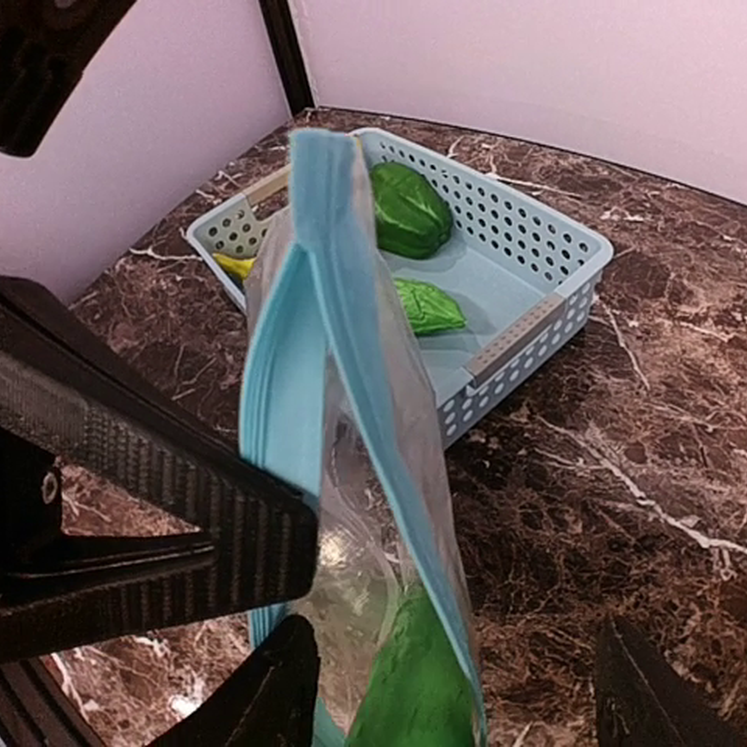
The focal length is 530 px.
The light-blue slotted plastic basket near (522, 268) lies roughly 37.2 centimeters from the fingertips.
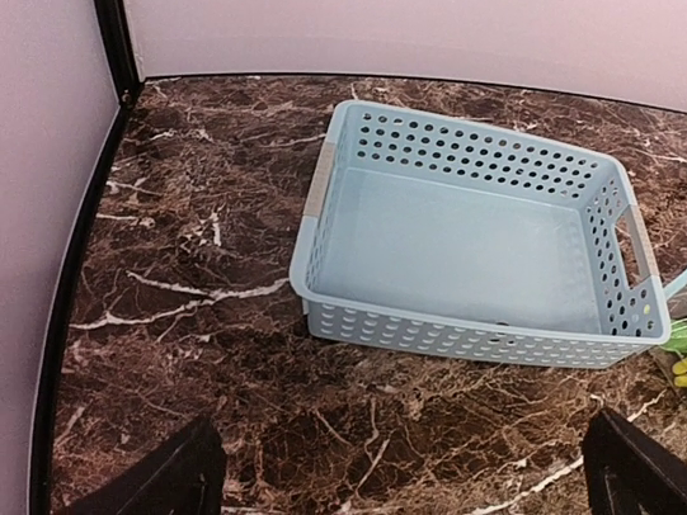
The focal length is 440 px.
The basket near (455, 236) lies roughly 32.9 centimeters from the fingertips.
